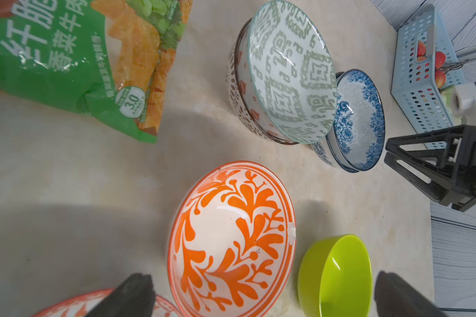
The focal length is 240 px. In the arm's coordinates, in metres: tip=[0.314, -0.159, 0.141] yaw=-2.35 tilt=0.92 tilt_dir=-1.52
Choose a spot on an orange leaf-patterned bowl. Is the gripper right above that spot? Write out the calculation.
Orange leaf-patterned bowl: pixel (232, 247)
Where the gripper would land: (172, 241)
Gap right in the image ≈ 0.071 m
Gap up in the image ≈ -0.020 m
Image right, in the arm's axes = (cos(yaw), sin(yaw)) = (cos(-2.35), sin(-2.35)) = (-0.703, -0.711)
Image up, in the arm's axes = (-sin(yaw), cos(yaw)) = (0.711, -0.703)
Move = gap right × image right + gap up × image up = 0.071 × (-0.703, -0.711) + (-0.020) × (0.711, -0.703) = (-0.064, -0.036) m
New position = tip + move = (0.314, -0.159) + (-0.064, -0.036) = (0.250, -0.195) m
Distance to move = √((-0.064)² + (-0.036)²) = 0.073 m
Lined up (within 0.02 m)? 0.073 ≥ 0.02, so no
